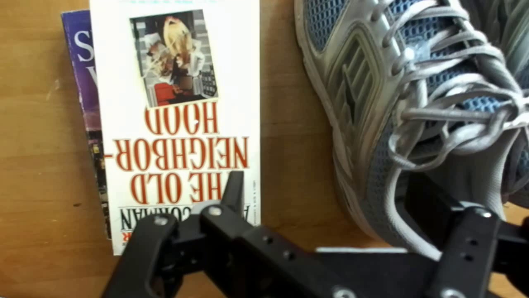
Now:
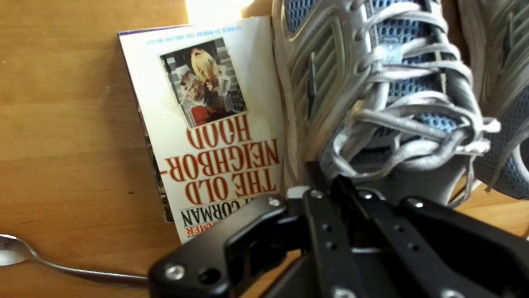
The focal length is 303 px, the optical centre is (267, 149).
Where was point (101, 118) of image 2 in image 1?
[48, 116]
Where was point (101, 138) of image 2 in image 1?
[46, 138]
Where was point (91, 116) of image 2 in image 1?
[37, 114]
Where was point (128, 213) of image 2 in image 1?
[72, 230]
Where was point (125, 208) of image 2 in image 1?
[69, 223]
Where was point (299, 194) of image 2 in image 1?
moved
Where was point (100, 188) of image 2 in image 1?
[42, 198]
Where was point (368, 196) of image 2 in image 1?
moved
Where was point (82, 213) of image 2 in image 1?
[21, 228]
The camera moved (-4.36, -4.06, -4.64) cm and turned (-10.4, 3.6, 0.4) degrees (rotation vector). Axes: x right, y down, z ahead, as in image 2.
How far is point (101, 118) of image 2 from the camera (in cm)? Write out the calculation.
Same point in image 1: (48, 116)
Lens distortion: small
With the camera's turn undone = (48, 116) rotated by (10.4, -3.6, -0.4) degrees = (8, 57)
Parallax in x = 8 − 101 = -93 px
Pixels from centre = 8 − 267 = -259 px
Depth = (focal length × move right − pixels from centre × move ahead) / parallax = (303 × (-4.36) − (-259) × (-4.64)) / (-93) = (-1321.08 − 1201.76) / (-93) = -2522.84 / (-93) = 27.1 cm
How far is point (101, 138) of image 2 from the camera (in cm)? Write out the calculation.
Same point in image 1: (46, 138)
Lens distortion: small
With the camera's turn undone = (46, 138) rotated by (10.4, -3.6, -0.4) degrees = (9, 82)
Parallax in x = 9 − 101 = -92 px
Pixels from centre = 9 − 267 = -258 px
Depth = (focal length × move right − pixels from centre × move ahead) / parallax = (303 × (-4.36) − (-258) × (-4.64)) / (-92) = (-1321.08 − 1197.12) / (-92) = -2518.2 / (-92) = 27.4 cm
